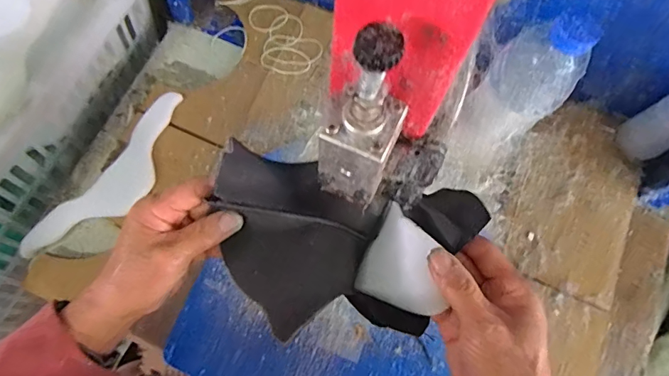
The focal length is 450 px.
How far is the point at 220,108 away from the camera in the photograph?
0.569 meters

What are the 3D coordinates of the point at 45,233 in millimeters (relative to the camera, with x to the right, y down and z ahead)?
(-332, 52, 500)

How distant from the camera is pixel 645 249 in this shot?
550 millimetres

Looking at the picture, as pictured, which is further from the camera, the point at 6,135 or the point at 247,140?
the point at 247,140

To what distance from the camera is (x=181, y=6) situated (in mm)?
588

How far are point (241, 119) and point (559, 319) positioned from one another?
1.417ft

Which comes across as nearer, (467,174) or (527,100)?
(527,100)

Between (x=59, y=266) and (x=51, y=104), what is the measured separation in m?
0.183

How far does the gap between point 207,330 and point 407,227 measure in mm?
258

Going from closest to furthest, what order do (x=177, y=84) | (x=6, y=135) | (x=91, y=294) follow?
(x=91, y=294) < (x=6, y=135) < (x=177, y=84)

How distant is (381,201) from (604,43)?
0.340 m

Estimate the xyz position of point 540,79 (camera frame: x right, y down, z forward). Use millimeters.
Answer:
(206, -109, 464)

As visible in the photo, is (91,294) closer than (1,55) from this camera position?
Yes

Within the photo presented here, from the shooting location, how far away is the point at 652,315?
0.536 metres

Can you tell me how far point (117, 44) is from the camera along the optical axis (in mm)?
582

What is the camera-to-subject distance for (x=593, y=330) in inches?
19.93

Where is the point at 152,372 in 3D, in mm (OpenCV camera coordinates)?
(-218, 220, 533)

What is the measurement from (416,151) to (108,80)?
1.690 feet

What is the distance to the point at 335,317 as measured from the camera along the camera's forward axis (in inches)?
19.42

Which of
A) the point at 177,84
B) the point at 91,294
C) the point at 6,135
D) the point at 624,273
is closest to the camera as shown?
the point at 91,294

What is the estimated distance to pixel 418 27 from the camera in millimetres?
178

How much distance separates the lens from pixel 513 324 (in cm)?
31.5

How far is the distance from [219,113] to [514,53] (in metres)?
0.348
